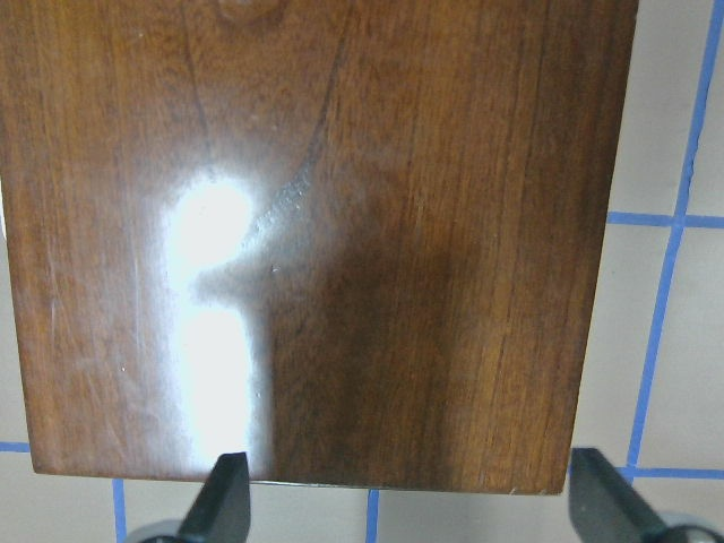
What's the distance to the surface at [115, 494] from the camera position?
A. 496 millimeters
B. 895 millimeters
A. 496 millimeters
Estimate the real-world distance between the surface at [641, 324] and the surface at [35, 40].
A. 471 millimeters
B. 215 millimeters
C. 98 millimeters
A. 471 millimeters
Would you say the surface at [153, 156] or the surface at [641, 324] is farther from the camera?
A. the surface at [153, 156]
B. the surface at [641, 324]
B. the surface at [641, 324]
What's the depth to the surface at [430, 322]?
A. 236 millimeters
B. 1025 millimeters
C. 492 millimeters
A. 236 millimeters
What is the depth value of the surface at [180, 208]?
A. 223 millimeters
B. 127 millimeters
A. 223 millimeters
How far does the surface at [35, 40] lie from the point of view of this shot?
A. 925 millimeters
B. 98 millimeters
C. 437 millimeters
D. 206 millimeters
D. 206 millimeters
